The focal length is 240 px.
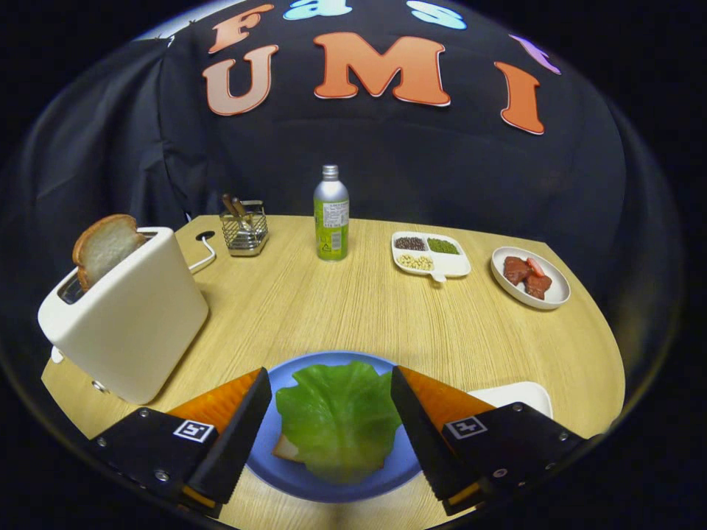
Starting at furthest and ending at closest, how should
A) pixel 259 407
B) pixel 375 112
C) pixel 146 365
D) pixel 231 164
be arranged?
pixel 231 164
pixel 375 112
pixel 146 365
pixel 259 407

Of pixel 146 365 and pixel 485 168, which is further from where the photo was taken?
pixel 485 168

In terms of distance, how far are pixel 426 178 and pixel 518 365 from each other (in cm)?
57.4

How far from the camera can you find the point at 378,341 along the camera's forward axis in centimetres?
30.7

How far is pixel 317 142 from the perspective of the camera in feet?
2.023

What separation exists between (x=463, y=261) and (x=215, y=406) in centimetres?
48.3

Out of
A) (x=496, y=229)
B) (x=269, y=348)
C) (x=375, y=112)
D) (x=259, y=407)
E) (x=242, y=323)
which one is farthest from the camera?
(x=496, y=229)

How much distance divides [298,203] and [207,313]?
55.6 centimetres

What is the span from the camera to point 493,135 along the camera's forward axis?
0.490 metres

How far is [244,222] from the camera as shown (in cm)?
43.5

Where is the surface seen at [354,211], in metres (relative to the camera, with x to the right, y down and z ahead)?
(0.005, -0.191, 0.736)

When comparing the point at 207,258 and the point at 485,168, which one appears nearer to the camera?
the point at 207,258

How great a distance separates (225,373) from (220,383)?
0.055 feet

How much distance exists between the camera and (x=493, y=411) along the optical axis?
0.221ft

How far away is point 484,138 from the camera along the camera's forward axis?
1.650ft

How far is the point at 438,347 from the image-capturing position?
29.6 cm

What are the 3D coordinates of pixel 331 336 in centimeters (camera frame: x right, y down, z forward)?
(-2.9, 10.9, 31.0)

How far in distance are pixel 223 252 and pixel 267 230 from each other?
0.468 ft

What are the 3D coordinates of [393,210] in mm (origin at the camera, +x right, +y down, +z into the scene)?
(122, -189, 703)

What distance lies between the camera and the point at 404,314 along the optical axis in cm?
35.2

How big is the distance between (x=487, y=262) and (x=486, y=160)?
1.113 feet

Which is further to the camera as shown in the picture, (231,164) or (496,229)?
(231,164)

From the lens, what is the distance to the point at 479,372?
256 millimetres
